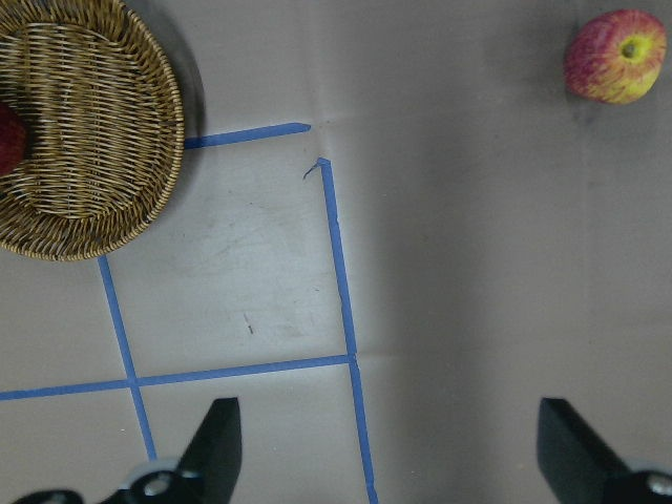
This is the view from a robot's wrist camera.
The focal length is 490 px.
**Question:** Give the range difference of pixel (322, 467) relative to pixel (552, 177). [centimetres]
**Answer:** Approximately 7.3 centimetres.

**Question:** what is distance of pixel (339, 247) to the camera
[centimetres]
**Answer:** Approximately 48.5 centimetres.

**Question:** Need depth of pixel (173, 67) from the camera. [centimetres]
**Answer:** Approximately 45.4 centimetres.

